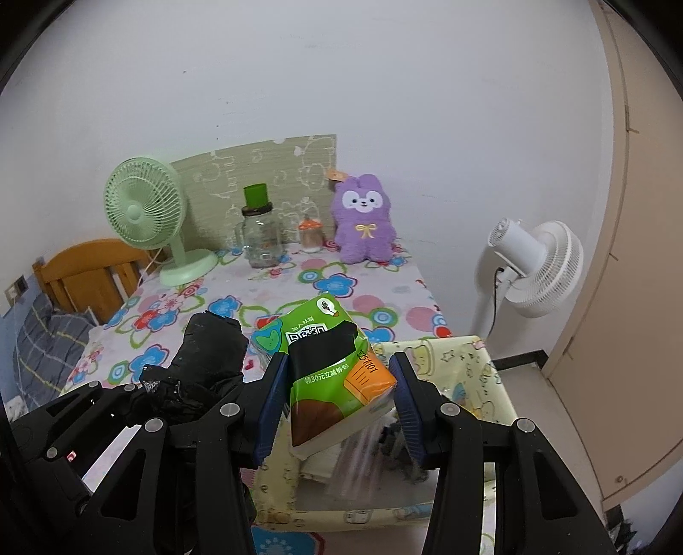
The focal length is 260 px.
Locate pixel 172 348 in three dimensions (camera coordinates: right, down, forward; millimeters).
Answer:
(-283, 94, 374)

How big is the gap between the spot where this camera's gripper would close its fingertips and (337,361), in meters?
0.015

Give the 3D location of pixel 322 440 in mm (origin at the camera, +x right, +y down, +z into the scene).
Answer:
(-8, 69, 110)

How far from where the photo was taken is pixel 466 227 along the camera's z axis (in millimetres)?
695

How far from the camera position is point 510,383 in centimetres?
104.6

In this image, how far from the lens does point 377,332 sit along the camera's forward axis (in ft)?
1.285

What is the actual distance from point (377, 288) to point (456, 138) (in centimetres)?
46.5

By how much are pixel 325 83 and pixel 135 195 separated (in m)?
0.490

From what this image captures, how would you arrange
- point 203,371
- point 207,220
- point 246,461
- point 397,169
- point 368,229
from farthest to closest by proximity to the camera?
1. point 207,220
2. point 397,169
3. point 368,229
4. point 203,371
5. point 246,461

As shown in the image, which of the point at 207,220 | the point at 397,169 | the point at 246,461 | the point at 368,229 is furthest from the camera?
the point at 207,220

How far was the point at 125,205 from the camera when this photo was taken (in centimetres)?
38.2

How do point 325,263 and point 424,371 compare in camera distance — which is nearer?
point 424,371

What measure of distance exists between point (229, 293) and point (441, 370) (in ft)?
1.393

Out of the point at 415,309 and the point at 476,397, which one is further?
the point at 415,309

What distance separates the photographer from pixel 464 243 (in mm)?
722

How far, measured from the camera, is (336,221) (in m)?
0.592

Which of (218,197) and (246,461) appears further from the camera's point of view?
(218,197)

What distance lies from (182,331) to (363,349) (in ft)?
1.357

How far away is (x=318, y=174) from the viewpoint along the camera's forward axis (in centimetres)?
61.0

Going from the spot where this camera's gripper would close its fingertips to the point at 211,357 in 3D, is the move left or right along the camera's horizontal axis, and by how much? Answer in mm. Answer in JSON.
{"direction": "left", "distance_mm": 66}

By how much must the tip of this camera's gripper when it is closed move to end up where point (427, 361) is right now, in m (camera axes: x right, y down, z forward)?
(0.084, 0.030, 0.111)

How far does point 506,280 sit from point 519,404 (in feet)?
2.476

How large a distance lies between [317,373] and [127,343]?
19.08 inches

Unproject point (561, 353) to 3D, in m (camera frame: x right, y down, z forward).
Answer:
(1.073, 0.291, 0.905)

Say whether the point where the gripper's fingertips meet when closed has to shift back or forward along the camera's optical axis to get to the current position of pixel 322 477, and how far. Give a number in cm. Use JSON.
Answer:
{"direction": "forward", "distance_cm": 7.1}

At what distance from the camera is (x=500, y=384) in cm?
18.4

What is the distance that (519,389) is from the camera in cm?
100.5
